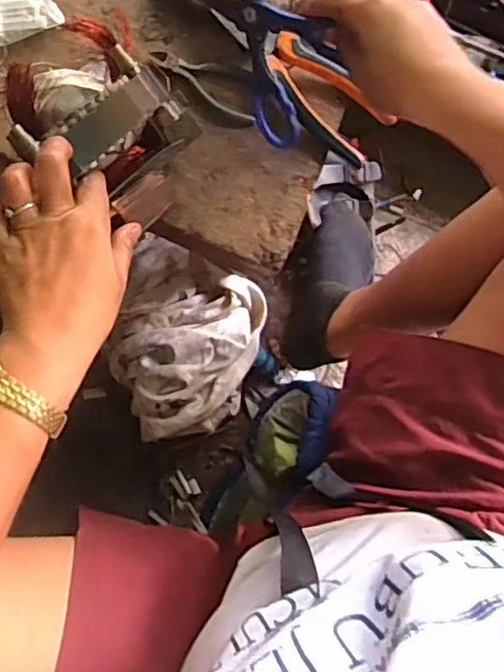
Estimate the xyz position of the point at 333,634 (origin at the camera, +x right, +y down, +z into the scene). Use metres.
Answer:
(0.034, 0.134, 0.328)

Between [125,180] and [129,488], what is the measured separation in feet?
1.66

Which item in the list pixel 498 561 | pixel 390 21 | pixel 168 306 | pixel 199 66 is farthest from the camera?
pixel 168 306

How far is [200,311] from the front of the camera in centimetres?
74.1

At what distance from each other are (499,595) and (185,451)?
0.57 metres

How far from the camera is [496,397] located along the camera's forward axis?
1.705ft

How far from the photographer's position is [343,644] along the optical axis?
1.061 feet

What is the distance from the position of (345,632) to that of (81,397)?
0.56 meters

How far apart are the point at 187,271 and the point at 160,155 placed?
0.29 m

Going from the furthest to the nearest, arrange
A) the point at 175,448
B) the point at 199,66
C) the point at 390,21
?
the point at 175,448 → the point at 199,66 → the point at 390,21

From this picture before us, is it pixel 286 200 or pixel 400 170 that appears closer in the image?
pixel 286 200

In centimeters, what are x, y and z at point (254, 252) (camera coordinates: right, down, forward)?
(0.1, -7.4, 52.6)

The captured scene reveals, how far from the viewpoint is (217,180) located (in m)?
0.52

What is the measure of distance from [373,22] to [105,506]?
67.3 centimetres

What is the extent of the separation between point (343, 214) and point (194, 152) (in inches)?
13.80

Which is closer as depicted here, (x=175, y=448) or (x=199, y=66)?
(x=199, y=66)

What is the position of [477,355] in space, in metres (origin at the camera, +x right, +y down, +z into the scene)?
(0.174, 0.009, 0.527)

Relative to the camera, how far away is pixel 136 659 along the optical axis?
1.453 feet

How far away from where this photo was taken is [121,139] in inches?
16.60

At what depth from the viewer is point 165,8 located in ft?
1.70

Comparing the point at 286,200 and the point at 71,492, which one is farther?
the point at 71,492

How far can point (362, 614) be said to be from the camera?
33.4 cm

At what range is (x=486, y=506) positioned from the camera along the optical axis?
1.694 ft
